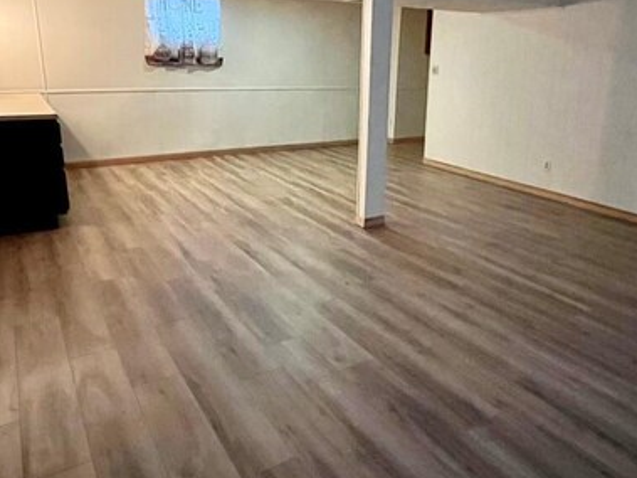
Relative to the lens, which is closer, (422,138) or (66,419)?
(66,419)

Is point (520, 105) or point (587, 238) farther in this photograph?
point (520, 105)

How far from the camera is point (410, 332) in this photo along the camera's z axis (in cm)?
273

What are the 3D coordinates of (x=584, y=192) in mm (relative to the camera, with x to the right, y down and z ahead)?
(2746, -486, 5070)

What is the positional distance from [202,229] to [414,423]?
271 centimetres

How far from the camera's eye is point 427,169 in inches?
265

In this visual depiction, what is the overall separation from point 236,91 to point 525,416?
20.1 ft

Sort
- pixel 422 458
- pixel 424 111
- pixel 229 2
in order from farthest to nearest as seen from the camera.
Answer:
pixel 424 111, pixel 229 2, pixel 422 458

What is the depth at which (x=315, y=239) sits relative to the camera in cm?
410

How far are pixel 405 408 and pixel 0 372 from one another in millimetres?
1802

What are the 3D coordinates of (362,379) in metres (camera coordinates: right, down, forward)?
(0.20, 0.62, 2.34)

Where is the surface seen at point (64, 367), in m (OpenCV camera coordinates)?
(-1.15, 0.57, 2.45)

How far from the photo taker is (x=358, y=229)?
4355mm

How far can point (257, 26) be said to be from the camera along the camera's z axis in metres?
7.00

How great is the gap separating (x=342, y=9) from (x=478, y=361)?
6511 millimetres

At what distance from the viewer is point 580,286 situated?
3.29 metres

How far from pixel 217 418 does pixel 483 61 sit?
17.1 feet

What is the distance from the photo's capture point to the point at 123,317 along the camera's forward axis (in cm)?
290

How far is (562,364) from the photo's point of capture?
245 centimetres

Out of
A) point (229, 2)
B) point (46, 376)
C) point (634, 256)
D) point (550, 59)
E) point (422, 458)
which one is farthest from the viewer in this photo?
point (229, 2)

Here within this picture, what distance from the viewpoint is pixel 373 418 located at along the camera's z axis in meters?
2.10

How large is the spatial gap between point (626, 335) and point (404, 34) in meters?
6.86

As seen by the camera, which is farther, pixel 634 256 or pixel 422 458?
pixel 634 256
